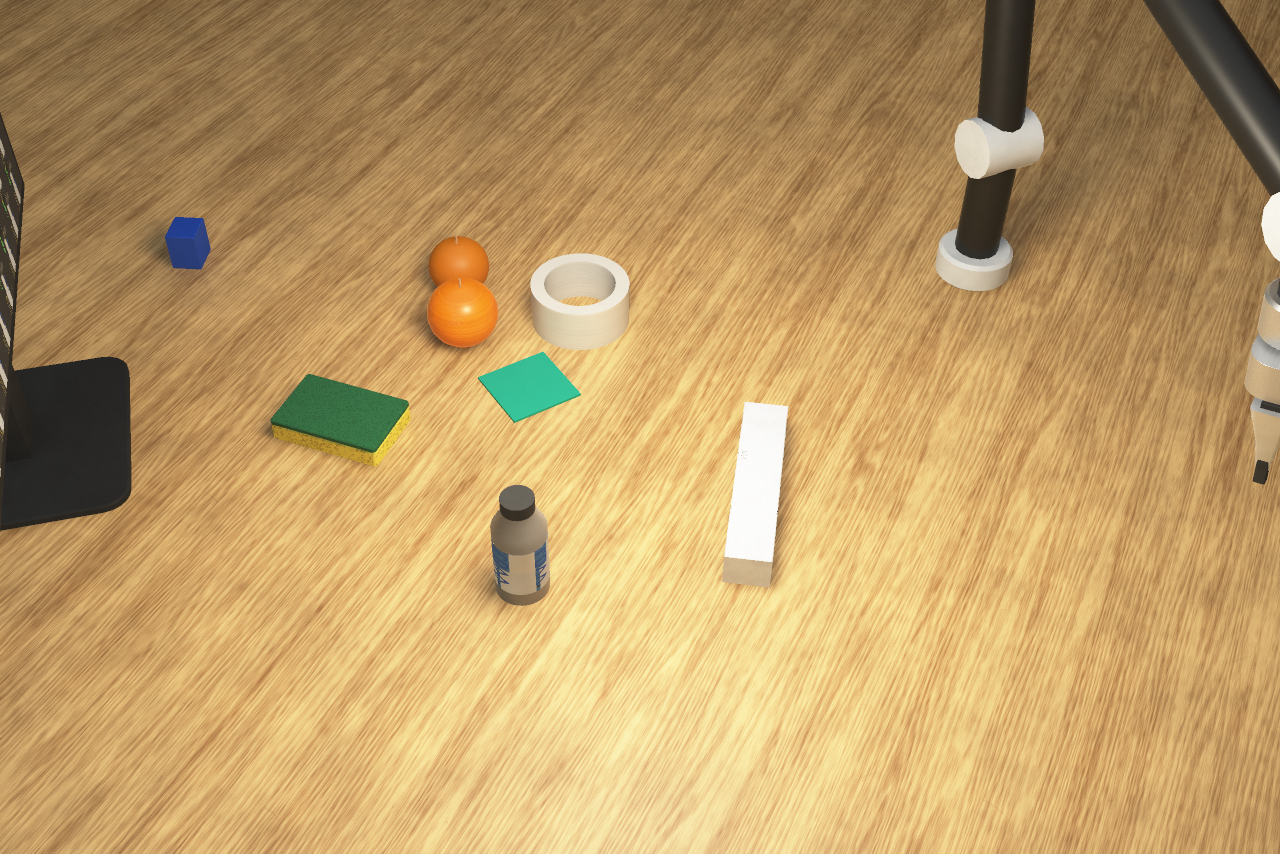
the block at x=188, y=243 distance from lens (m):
1.6
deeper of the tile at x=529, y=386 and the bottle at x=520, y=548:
tile
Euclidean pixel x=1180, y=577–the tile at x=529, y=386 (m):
0.7
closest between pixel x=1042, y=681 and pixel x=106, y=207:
pixel x=1042, y=681
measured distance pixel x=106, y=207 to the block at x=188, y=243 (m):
0.2
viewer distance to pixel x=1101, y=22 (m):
2.0
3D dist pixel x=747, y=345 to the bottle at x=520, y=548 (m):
0.4
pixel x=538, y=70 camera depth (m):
1.9
